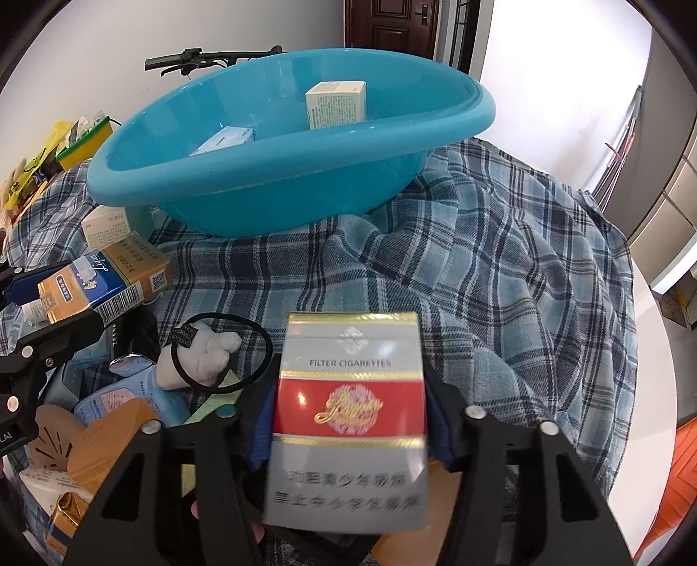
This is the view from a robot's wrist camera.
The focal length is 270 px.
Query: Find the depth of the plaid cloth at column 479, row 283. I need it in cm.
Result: 16.0 centimeters
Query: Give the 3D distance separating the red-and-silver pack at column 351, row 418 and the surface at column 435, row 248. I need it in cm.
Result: 11.0 centimeters
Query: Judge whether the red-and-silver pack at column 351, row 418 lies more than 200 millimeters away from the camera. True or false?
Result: False
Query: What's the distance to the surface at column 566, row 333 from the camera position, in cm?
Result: 13.6 centimeters
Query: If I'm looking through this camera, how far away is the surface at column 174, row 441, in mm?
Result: 62 millimeters
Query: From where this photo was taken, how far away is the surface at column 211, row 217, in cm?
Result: 13.9 centimeters
